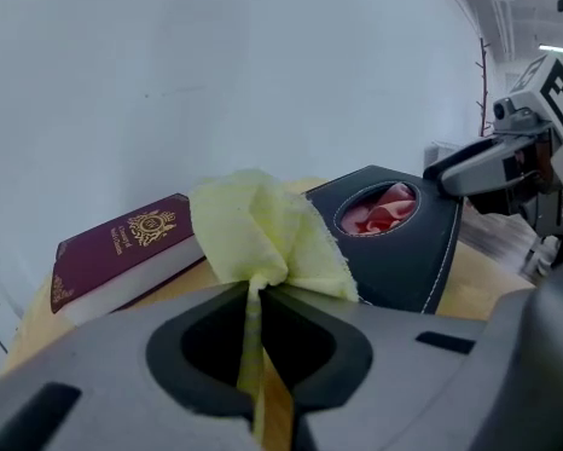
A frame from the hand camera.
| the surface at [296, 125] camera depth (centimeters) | 45.4 |
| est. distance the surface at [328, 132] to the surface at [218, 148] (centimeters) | 33.8 |
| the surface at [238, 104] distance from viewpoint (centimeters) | 36.2 |
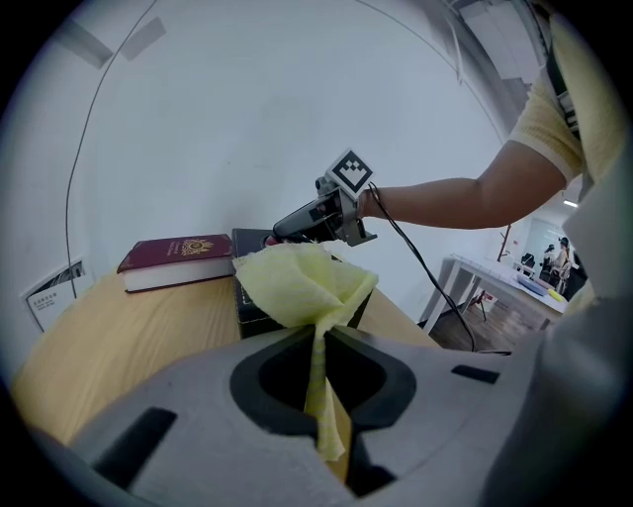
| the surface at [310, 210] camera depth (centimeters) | 23.3 |
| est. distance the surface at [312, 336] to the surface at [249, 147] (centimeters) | 53.5 |
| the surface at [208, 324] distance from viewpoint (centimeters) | 16.2 |
